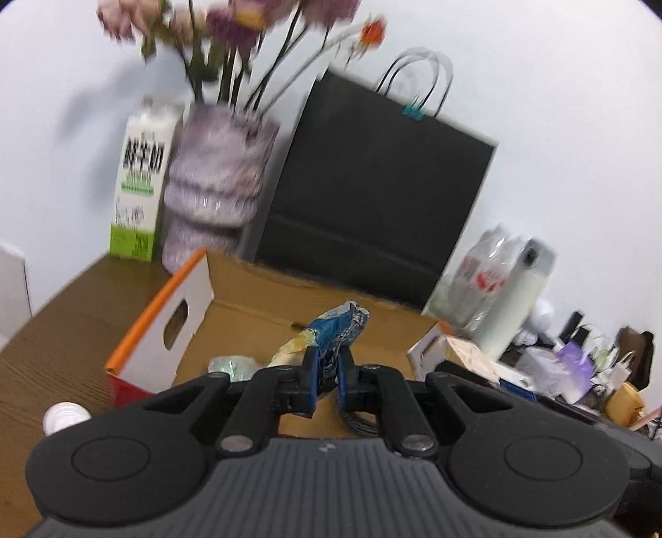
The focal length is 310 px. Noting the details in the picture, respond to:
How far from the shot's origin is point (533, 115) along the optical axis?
43.6 cm

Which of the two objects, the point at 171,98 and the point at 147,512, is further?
the point at 171,98

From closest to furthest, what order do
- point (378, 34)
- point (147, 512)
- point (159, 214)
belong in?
point (147, 512) → point (378, 34) → point (159, 214)

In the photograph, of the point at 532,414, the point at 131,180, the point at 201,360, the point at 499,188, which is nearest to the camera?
the point at 532,414

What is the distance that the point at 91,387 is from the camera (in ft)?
0.651

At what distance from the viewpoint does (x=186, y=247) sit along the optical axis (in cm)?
38.5

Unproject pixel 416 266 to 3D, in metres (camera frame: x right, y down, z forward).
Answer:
(0.122, -0.016, 0.419)

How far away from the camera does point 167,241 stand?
15.74 inches

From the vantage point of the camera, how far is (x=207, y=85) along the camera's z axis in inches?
11.90

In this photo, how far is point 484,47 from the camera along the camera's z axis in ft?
1.246

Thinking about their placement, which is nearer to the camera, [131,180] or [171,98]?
[131,180]

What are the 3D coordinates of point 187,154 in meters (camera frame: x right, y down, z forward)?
(-0.173, -0.151, 0.328)

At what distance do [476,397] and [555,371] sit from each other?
0.505 m

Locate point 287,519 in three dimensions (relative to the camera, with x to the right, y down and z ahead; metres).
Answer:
(-0.007, 0.039, 0.039)

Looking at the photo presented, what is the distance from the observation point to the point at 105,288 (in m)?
0.316

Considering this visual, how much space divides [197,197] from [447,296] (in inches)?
15.74

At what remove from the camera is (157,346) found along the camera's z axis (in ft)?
0.731

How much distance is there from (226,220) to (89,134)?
0.363 meters

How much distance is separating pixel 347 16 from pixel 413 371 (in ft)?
1.453

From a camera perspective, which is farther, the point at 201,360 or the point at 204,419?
the point at 201,360

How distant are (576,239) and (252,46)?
75.5 cm

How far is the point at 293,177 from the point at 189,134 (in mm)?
144

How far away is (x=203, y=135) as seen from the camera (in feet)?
1.037
